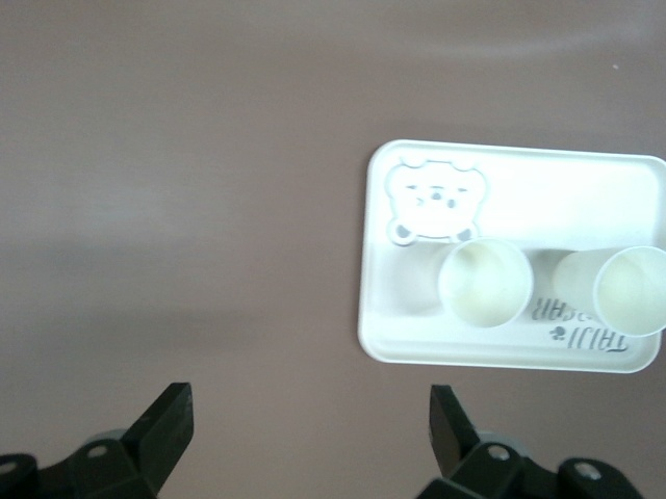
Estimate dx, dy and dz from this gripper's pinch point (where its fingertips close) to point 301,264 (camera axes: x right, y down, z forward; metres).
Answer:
(-0.025, -0.052, 0.244)

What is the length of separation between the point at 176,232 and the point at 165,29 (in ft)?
0.65

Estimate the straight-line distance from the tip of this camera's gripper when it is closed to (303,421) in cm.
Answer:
27.8

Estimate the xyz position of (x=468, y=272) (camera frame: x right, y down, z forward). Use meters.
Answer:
(0.134, 0.019, 0.409)

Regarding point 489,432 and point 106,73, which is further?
point 489,432

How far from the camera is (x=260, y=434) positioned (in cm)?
41.8

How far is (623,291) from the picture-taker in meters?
0.36

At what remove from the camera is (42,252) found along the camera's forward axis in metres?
0.40

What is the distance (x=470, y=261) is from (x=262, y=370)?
240 mm

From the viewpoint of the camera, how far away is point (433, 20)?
1.297 feet

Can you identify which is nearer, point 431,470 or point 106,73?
point 106,73

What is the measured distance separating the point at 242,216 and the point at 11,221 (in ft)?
0.76

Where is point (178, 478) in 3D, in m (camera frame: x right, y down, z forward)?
(-0.165, 0.236, 0.419)

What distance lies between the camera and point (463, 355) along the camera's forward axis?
1.352 ft

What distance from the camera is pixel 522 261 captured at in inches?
15.26

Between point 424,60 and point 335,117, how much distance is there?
10.4 centimetres

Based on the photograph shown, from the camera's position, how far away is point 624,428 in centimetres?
42.3

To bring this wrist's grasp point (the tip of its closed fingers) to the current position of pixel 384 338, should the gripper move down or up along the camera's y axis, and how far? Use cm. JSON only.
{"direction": "down", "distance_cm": 2.3}

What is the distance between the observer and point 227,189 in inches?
15.83

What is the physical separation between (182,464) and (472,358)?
0.32m

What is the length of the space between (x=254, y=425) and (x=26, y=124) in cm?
37.9

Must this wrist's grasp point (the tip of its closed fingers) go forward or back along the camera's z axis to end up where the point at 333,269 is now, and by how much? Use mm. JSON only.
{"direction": "forward", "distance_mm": 244}

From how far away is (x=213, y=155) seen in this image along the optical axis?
15.74 inches

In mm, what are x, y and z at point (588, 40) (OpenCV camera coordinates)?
(252, -214, 399)
